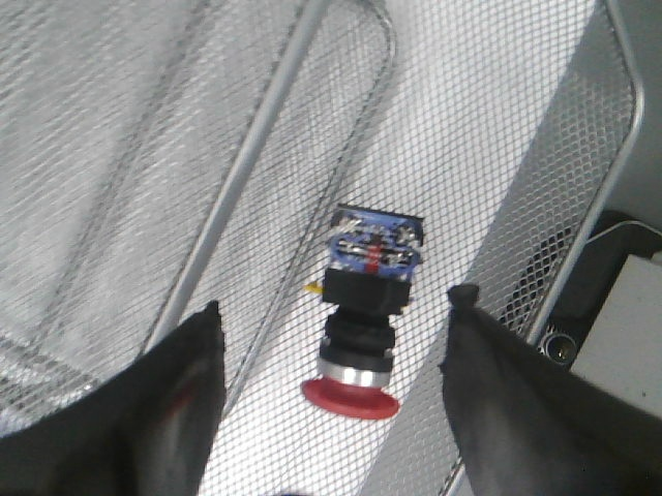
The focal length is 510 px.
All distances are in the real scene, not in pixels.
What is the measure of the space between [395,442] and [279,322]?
0.099 m

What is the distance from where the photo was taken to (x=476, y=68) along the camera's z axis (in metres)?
0.297

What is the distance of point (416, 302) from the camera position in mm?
302

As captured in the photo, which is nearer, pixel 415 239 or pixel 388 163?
pixel 415 239

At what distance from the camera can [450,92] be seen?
0.978 ft

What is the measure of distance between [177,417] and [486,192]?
0.250m

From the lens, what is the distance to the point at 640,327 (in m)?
0.780

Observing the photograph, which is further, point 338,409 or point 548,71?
point 548,71

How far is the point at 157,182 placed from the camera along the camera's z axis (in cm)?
30.0

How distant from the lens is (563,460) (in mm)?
69

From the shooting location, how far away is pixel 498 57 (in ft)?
0.970

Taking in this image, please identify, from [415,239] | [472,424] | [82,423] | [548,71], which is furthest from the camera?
[548,71]

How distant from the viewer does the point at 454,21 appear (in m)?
0.297

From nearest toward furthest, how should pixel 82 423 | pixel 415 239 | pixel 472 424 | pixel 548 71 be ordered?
pixel 82 423, pixel 472 424, pixel 415 239, pixel 548 71

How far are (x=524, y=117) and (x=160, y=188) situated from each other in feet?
0.709

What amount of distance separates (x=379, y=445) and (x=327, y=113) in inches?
7.91

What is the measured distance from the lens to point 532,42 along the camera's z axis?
294 mm

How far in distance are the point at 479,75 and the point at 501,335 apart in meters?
0.236

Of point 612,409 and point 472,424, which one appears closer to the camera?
point 612,409

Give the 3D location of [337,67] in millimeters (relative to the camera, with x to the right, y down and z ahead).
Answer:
(4, -93, 300)

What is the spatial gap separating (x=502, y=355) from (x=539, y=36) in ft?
0.849

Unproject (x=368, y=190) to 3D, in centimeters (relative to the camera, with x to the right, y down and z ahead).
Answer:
(2.2, -2.0, 30.2)

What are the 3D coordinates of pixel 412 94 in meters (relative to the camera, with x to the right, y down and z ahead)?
(0.047, -0.077, 0.299)
